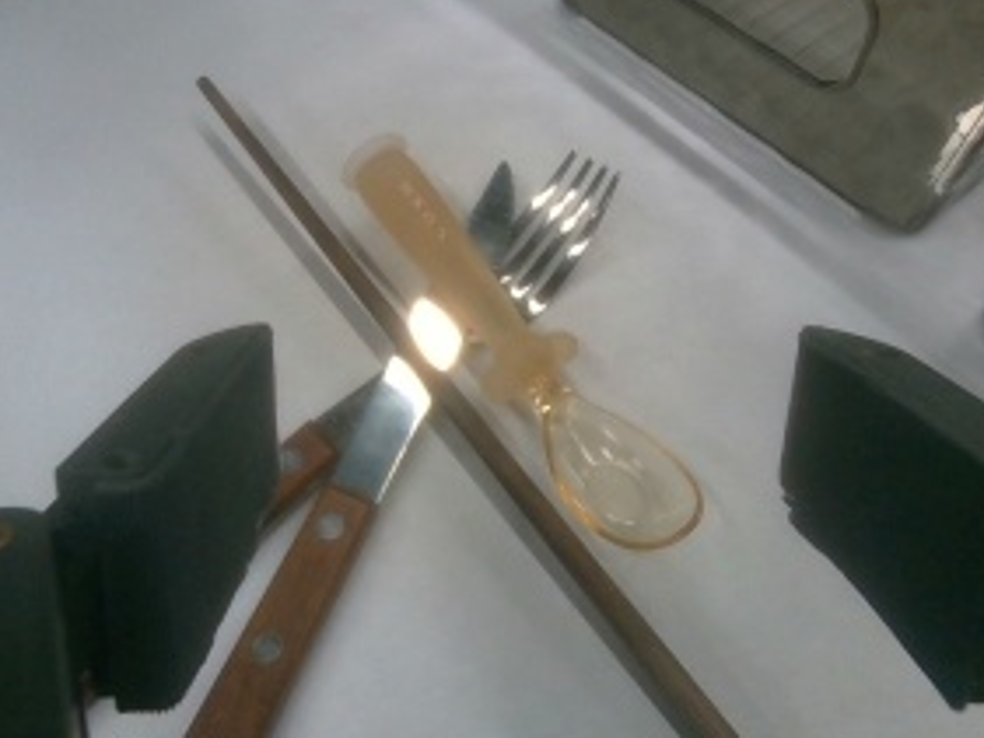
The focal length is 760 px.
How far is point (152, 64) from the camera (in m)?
0.273
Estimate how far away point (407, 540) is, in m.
0.176
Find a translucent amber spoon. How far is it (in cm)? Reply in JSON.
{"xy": [625, 484], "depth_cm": 18.1}
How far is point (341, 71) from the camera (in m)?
0.266
